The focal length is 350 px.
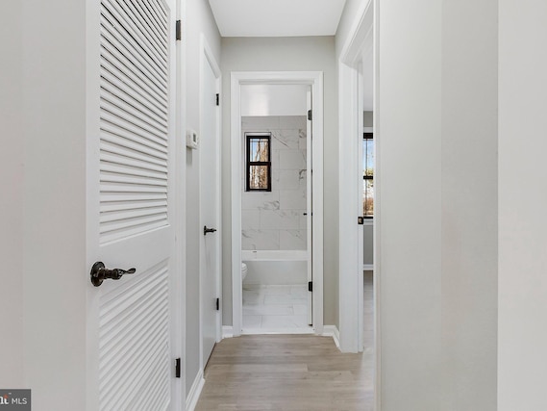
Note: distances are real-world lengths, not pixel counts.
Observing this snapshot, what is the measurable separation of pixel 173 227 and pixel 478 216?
1.23m

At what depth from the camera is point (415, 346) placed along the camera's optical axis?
4.01 feet

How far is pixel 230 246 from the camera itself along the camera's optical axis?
9.81ft

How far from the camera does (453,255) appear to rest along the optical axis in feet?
3.16

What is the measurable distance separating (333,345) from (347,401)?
775mm

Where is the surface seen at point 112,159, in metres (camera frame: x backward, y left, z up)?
(-0.99, 0.46, 0.13)

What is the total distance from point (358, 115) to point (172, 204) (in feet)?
5.63

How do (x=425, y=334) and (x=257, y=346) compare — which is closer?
(x=425, y=334)

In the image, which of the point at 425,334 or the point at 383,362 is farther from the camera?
the point at 383,362

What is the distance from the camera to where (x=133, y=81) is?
1157 mm

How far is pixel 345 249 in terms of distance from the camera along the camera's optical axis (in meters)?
2.67

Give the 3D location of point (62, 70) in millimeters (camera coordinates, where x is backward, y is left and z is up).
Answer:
(-718, 436, 277)

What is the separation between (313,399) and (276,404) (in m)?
0.23

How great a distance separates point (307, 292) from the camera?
426cm

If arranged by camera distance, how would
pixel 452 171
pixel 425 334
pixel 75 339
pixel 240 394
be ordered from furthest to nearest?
pixel 240 394
pixel 425 334
pixel 452 171
pixel 75 339

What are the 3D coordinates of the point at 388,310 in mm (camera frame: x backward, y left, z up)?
(-1502, -495, -450)

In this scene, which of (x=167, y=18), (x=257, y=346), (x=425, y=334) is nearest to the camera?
(x=425, y=334)

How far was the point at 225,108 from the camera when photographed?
2.96m

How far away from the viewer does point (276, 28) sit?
9.22 ft

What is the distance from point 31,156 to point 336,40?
9.00ft

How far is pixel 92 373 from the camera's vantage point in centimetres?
84

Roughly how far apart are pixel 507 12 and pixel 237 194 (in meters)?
2.40

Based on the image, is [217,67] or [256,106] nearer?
[217,67]
